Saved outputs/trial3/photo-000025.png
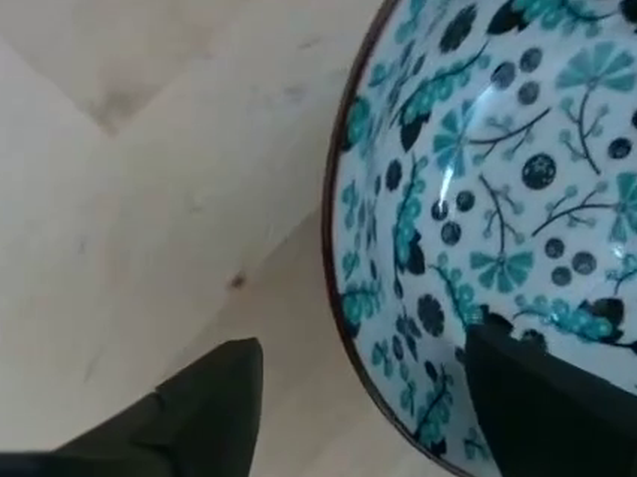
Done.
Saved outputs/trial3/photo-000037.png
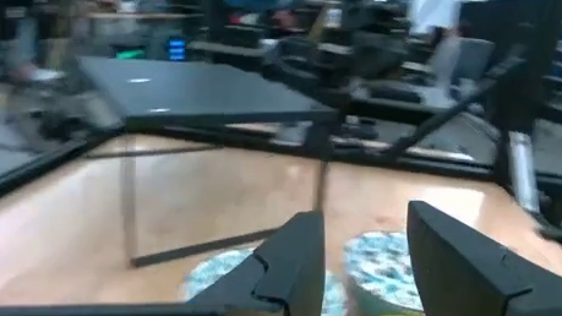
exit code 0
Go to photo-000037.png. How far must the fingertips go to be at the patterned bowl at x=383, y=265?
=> 27.5 cm
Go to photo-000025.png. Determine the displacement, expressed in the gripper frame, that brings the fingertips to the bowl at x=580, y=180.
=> Right 5.7 cm; up 3.3 cm; forward 2.5 cm
